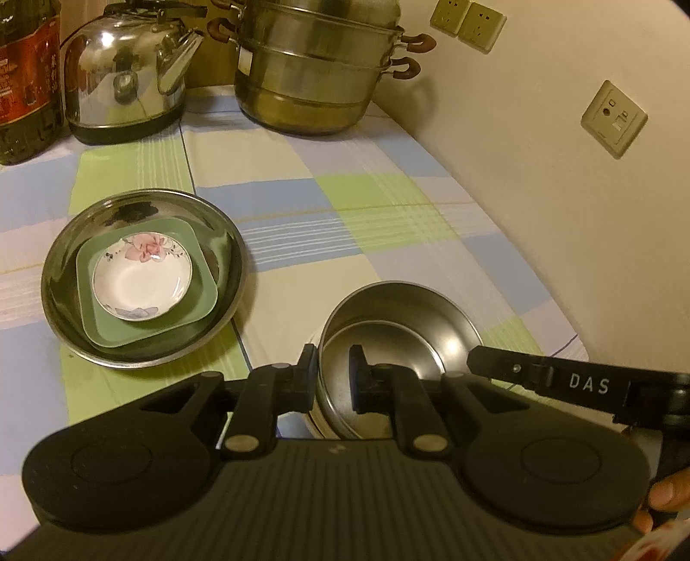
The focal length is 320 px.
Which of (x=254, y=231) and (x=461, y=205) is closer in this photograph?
(x=254, y=231)

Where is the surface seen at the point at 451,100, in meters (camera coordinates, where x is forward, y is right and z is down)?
(0.544, 0.228, -0.344)

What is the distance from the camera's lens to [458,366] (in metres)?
0.202

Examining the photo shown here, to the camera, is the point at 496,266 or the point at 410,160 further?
the point at 410,160

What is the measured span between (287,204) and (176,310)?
0.200 m

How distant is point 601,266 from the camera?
0.372m

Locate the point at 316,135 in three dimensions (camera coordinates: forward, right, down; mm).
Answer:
(531, -36, -244)

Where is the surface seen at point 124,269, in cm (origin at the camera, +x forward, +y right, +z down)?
(27.4, -21.6, -0.5)

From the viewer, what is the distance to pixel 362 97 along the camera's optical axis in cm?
49.7

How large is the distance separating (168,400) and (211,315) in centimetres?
20.5

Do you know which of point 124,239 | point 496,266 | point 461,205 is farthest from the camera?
point 461,205

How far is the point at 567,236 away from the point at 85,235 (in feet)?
2.141

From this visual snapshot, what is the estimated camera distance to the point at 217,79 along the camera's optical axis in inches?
22.14

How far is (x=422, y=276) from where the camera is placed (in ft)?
1.281

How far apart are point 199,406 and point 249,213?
0.329 m

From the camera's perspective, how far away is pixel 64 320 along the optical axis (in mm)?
201

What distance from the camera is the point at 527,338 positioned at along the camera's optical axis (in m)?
0.378

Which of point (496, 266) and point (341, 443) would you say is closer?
point (341, 443)

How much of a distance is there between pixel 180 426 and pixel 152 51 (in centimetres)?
50.3

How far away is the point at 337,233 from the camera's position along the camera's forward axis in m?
0.395

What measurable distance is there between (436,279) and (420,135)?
398 millimetres

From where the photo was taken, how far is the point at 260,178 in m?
0.420

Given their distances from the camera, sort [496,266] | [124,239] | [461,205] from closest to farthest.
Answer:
1. [124,239]
2. [496,266]
3. [461,205]
